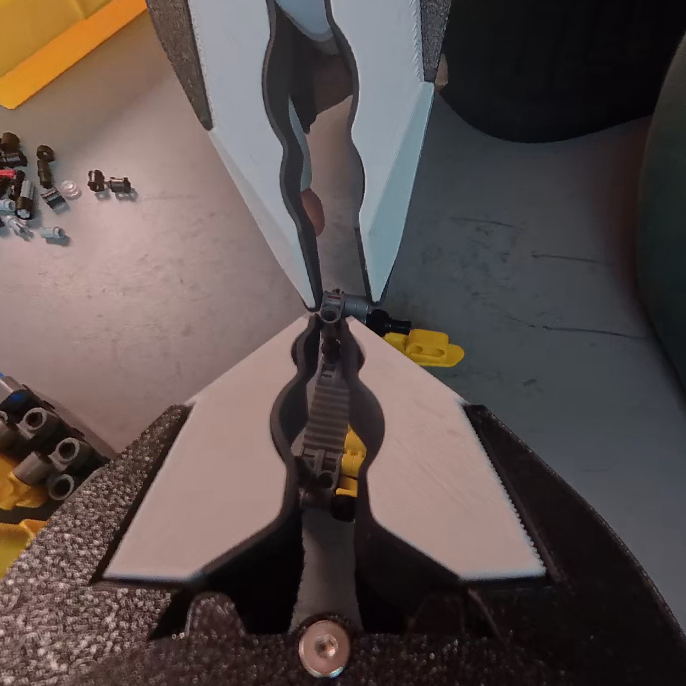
point (351, 417) camera distance (centimetres): 11
depth order point (426, 316) vs point (135, 447) - farther: point (426, 316)
depth of point (442, 553) (centimetres): 7
point (9, 507) depth (from camera) (centimetres): 12
closer: point (202, 363) or point (15, 450): point (15, 450)
point (15, 450) ↔ point (202, 363) distance (centimetres): 7
